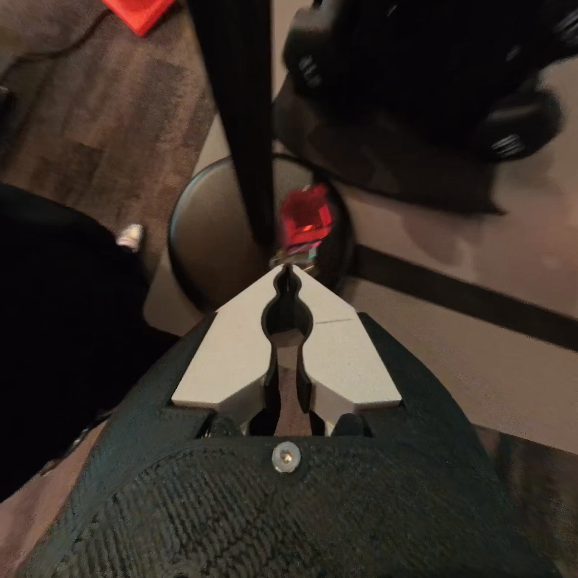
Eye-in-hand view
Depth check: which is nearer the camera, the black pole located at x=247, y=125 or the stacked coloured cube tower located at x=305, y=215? black pole
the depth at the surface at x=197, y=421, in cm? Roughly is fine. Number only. 6
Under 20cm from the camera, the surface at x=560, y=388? no
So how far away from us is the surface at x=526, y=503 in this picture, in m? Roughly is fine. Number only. 1.01
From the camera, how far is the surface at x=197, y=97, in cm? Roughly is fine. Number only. 109
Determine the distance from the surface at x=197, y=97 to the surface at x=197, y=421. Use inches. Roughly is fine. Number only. 56
